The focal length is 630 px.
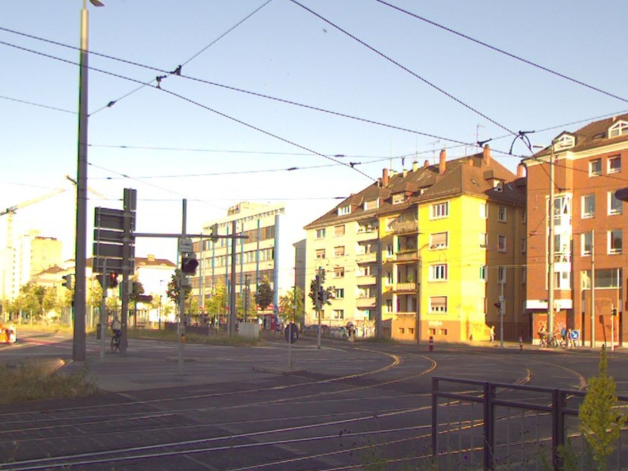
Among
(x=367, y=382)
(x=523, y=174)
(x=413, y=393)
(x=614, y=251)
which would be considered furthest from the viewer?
(x=523, y=174)

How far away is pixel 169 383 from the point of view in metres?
12.9

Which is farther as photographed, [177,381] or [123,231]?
[123,231]

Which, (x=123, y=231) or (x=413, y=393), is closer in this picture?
(x=413, y=393)

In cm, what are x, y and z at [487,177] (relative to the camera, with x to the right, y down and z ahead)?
(1907, -603, 7191)

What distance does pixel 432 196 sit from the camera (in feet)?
230

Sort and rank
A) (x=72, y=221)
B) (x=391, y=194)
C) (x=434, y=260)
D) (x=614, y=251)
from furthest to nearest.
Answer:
(x=391, y=194)
(x=434, y=260)
(x=614, y=251)
(x=72, y=221)

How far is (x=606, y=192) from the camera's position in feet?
187

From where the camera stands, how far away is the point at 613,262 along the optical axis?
55.4 metres

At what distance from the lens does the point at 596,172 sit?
57.3 meters

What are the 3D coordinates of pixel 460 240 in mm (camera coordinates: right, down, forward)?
(15241, 558, 67093)

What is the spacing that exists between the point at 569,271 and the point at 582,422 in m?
52.6

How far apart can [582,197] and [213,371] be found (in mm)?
51493

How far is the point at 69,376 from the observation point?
1236cm

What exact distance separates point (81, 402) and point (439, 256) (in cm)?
6110

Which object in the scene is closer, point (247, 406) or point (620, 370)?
point (247, 406)

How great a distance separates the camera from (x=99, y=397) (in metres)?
10.7

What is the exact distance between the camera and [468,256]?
67649mm

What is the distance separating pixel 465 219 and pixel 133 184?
1825 inches

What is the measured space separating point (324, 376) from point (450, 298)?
175ft

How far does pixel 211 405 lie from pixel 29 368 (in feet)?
21.9

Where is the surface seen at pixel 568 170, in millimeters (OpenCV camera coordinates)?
(23018, -5568, 59446)

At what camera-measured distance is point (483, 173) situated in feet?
236
